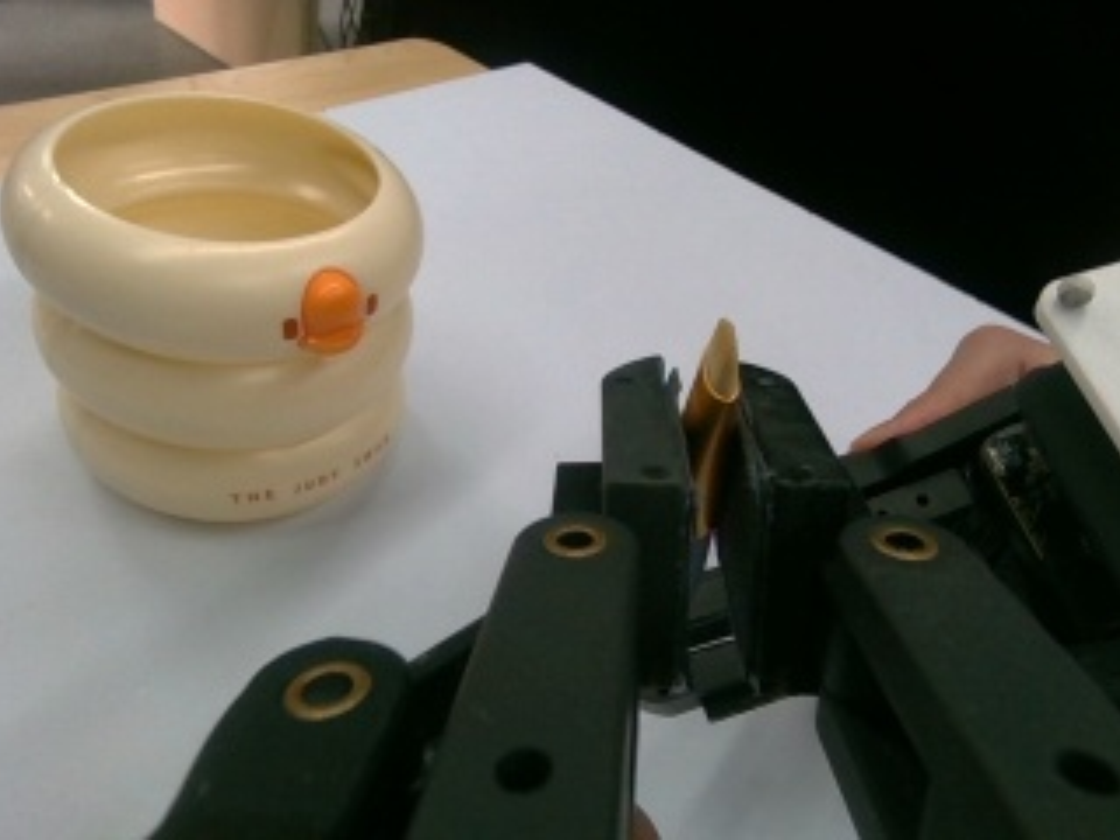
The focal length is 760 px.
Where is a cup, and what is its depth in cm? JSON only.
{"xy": [204, 299], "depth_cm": 17.5}
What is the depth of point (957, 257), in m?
0.755
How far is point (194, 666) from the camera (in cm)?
20.4
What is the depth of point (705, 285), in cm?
41.3
